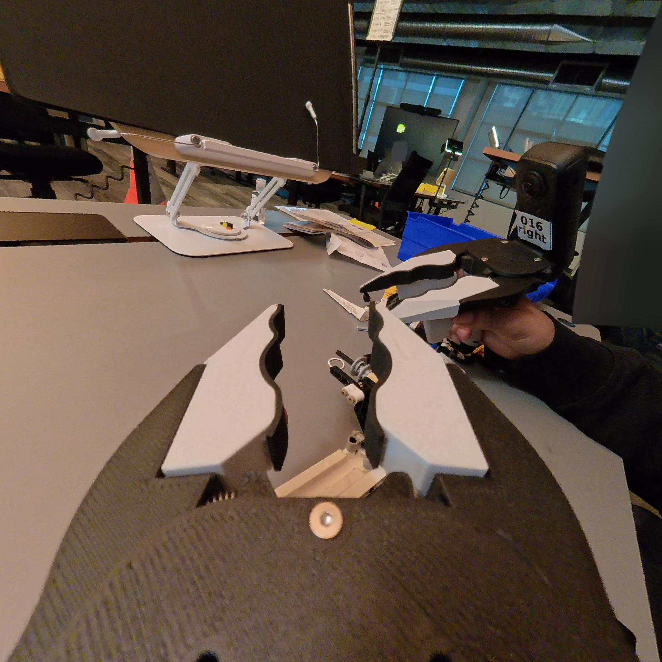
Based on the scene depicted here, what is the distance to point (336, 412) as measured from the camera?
22.8cm

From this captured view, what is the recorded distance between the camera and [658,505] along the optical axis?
26.2 centimetres

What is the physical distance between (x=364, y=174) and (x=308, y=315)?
389.5 centimetres

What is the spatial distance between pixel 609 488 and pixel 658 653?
4.24 inches

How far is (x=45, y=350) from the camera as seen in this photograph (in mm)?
204

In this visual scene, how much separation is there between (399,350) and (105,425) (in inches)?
7.32

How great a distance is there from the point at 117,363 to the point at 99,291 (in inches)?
4.44

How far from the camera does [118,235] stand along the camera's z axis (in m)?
0.38

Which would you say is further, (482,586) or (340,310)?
(340,310)

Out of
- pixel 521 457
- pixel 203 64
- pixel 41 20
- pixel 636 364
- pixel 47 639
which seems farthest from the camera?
pixel 203 64

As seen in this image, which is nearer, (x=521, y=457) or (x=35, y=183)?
(x=521, y=457)

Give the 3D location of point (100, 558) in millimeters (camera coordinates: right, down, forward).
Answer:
(-40, 40, 48)

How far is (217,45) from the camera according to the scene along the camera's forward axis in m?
0.32

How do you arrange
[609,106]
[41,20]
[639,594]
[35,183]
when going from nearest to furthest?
[639,594], [41,20], [35,183], [609,106]

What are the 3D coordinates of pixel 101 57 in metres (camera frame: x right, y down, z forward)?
(-0.207, -0.247, 0.250)

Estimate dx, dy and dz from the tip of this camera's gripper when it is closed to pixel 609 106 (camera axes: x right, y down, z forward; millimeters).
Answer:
(4725, -3792, 4561)

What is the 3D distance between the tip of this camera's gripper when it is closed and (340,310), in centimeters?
22.2

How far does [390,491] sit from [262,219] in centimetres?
62.2

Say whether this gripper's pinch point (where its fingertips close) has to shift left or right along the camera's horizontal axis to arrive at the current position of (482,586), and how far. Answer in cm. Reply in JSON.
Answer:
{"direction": "right", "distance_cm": 2.3}

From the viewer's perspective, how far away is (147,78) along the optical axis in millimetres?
276

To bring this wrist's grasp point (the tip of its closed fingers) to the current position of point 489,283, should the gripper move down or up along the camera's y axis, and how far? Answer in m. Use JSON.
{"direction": "up", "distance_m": 0.026}

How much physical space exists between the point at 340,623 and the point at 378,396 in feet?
0.16

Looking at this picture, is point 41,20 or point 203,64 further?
point 203,64

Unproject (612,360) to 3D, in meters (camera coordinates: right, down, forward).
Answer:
(0.284, 0.030, 0.280)

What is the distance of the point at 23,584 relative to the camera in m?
0.11

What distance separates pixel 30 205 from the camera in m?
0.39

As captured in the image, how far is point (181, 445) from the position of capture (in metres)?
0.07
